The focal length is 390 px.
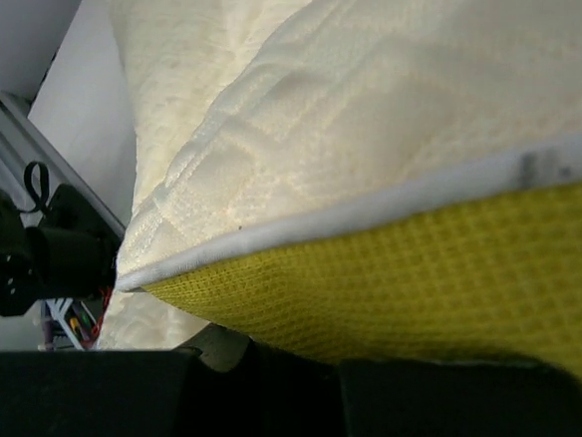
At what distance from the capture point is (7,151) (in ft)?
1.580

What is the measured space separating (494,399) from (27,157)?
54.6 centimetres

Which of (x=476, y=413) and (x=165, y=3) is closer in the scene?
(x=476, y=413)

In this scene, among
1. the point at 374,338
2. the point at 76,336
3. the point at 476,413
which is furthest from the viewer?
the point at 76,336

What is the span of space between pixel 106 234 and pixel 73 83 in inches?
7.57

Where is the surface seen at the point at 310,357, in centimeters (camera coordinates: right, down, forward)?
(0.4, 2.5, 7.1)

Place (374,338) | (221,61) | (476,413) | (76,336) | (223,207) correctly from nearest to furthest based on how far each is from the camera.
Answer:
1. (476,413)
2. (374,338)
3. (223,207)
4. (221,61)
5. (76,336)

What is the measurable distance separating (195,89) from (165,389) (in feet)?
0.801

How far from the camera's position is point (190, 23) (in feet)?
0.867

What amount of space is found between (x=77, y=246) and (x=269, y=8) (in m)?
0.249

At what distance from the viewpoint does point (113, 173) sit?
383 mm

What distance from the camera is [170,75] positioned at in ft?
0.843

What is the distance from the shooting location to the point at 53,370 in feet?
0.108

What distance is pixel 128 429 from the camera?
30 mm

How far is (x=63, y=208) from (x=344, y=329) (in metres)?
0.416

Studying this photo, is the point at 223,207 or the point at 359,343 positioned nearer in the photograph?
the point at 359,343

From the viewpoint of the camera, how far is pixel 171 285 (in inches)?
3.62

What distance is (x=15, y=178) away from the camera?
18.30 inches

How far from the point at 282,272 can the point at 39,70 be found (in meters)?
0.595

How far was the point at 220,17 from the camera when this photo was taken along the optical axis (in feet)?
0.861

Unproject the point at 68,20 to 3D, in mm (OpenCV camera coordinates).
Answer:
(-287, -255, 504)

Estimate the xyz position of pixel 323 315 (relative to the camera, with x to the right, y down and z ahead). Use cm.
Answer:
(0.6, 1.8, 7.1)

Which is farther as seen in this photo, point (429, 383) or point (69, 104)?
point (69, 104)
